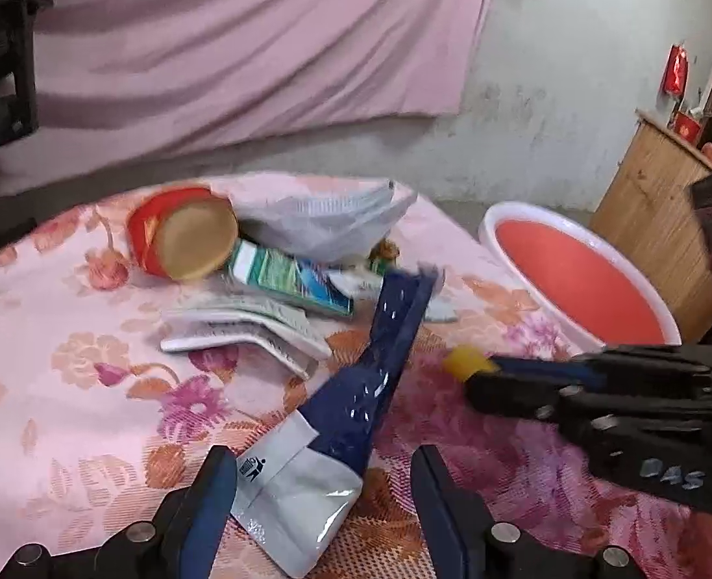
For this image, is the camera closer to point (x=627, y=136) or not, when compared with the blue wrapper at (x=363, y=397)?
no
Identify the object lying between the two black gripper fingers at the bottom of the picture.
It is a shiny dark blue and silvery-white packet.
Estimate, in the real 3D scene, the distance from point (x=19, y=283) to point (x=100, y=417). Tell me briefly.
Around 12.1 cm.
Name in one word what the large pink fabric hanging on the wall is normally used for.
Covering
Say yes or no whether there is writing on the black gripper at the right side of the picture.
Yes, there are white letters on the black gripper at the right.
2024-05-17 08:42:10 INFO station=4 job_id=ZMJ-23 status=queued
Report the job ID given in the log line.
The job ID is ZMJ-23.
